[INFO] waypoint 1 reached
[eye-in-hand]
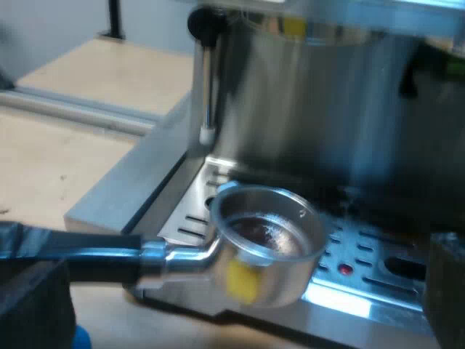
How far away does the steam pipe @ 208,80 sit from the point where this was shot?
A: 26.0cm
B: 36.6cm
B

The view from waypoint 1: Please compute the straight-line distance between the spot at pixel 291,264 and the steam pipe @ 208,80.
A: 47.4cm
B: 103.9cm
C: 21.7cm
C

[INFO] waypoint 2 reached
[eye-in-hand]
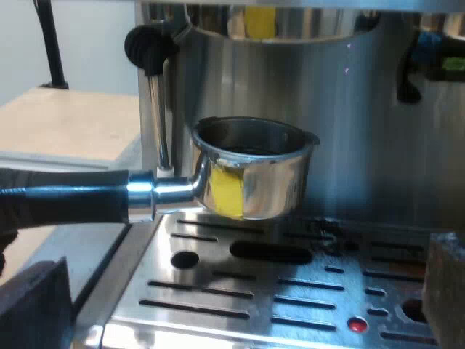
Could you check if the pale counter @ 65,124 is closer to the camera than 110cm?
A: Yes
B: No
A

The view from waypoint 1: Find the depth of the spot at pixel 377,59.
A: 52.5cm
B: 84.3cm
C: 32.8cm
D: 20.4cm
C

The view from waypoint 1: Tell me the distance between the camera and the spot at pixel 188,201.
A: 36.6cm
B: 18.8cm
A

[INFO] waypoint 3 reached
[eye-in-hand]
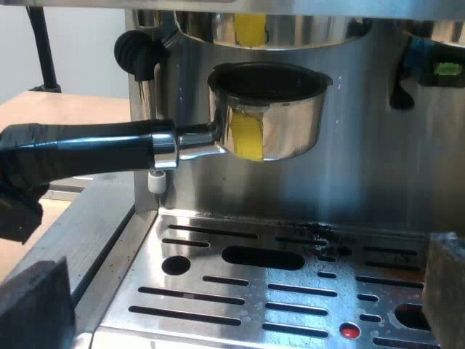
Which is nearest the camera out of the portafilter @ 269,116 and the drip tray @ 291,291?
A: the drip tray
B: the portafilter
B

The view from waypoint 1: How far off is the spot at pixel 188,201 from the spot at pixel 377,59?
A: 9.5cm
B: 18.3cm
B

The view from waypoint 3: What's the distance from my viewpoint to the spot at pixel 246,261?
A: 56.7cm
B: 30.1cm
B

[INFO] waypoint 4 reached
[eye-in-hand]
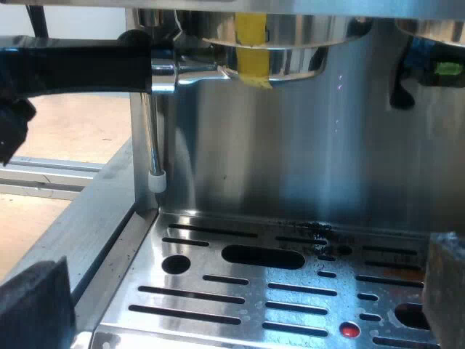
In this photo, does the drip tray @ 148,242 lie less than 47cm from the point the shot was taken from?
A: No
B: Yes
B

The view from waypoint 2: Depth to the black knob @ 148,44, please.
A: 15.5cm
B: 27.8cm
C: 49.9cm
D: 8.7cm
B

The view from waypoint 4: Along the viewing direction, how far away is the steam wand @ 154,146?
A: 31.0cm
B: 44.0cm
A

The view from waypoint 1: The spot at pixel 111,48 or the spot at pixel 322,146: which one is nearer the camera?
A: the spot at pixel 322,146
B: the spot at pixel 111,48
A

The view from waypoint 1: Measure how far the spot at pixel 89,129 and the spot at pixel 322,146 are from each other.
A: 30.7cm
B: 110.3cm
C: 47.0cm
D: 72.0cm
A

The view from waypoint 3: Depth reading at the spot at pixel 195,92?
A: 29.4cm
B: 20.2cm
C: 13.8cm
A

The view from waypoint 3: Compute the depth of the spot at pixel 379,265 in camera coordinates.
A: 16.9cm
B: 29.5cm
B

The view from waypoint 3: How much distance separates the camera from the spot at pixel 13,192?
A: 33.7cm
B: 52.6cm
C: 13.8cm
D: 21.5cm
D

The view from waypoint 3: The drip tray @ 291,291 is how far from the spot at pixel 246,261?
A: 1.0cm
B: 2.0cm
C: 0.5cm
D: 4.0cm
D

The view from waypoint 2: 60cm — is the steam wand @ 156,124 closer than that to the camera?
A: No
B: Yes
B

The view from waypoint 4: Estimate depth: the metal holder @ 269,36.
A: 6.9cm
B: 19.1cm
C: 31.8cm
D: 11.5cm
B

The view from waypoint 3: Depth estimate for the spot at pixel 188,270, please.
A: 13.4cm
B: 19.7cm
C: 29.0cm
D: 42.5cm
C

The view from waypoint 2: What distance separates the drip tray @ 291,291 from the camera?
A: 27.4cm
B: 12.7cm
A

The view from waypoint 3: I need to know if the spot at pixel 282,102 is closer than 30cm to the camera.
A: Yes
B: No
A

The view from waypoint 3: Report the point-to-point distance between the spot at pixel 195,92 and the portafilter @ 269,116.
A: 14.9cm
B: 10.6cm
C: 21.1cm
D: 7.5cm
B

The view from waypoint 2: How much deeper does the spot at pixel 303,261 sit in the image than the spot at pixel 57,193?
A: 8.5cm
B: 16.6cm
A

